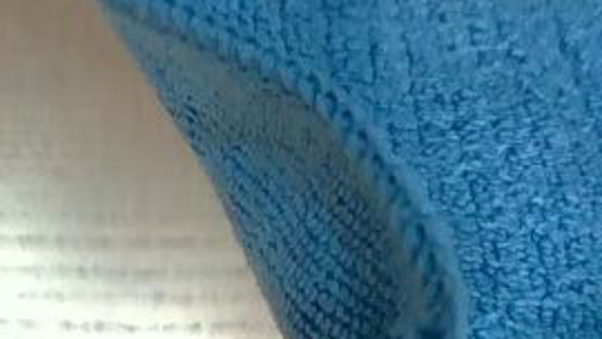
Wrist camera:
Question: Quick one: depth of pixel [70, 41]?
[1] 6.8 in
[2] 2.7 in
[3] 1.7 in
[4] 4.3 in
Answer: 1

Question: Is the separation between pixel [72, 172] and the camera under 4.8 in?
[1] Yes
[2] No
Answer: 2

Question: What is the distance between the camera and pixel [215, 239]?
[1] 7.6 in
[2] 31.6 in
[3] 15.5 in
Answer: 1

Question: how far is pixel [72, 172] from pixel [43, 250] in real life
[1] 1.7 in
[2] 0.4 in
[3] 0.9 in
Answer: 3

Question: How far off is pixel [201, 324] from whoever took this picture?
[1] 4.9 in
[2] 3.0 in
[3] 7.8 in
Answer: 3

